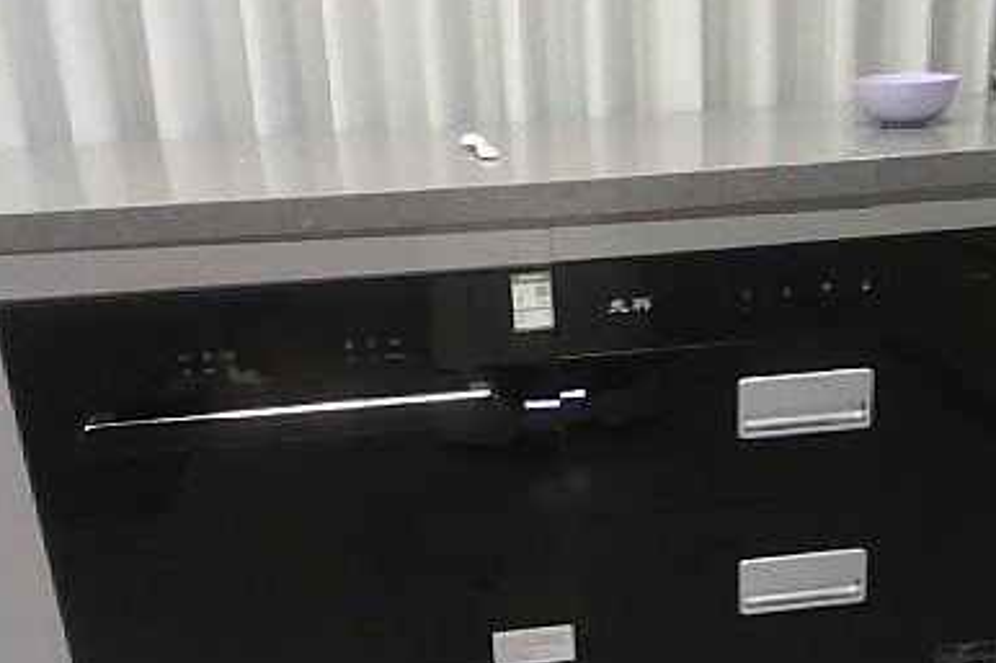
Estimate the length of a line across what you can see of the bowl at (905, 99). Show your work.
True size ≈ 11.2 cm
Opposite edges: (857, 99), (950, 99)
Size in the image = 950 − 857 = 93 px
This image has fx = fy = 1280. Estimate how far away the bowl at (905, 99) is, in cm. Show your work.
Distance = focal length × true size ÷ size in the image = 1280 × 11.2 ÷ 93 = 154.2 cm
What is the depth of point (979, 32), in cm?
198.6
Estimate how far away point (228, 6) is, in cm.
185.6
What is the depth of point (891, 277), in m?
1.456
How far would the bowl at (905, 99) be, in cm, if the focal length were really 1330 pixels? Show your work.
Distance = focal length × true size ÷ size in the image = 1330 × 11.2 ÷ 93 = 160.2 cm
